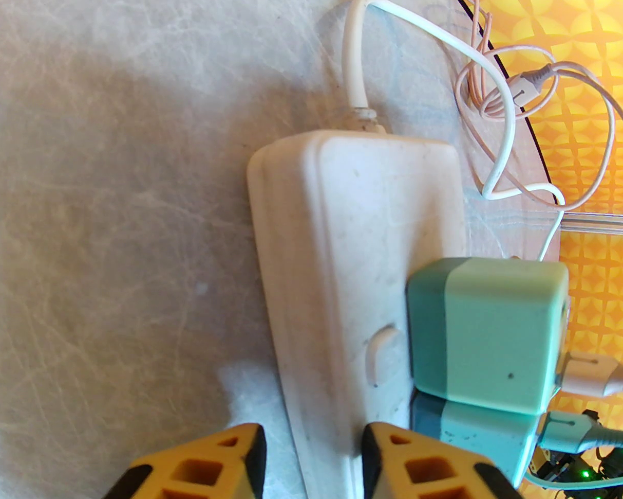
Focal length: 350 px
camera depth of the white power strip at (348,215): 8.0 cm
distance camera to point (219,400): 9.1 cm
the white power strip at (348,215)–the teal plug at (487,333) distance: 4.9 cm
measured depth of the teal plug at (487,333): 8.2 cm
